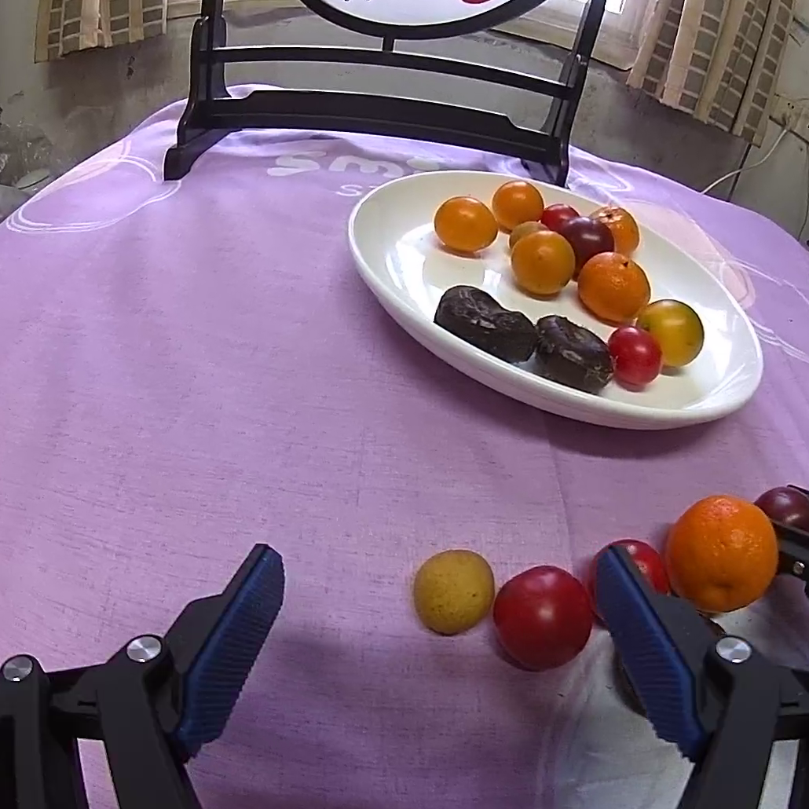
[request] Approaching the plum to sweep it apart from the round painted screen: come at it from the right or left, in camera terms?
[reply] left
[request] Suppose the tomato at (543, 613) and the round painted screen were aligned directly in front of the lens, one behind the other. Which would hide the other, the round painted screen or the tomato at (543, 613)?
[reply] the tomato
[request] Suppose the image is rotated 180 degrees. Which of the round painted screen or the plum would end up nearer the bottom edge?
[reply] the round painted screen
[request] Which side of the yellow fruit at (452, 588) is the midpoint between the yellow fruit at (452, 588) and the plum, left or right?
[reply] right
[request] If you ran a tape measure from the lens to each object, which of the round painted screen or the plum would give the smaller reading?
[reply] the plum
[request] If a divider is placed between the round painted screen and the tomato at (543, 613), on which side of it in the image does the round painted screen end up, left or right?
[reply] left
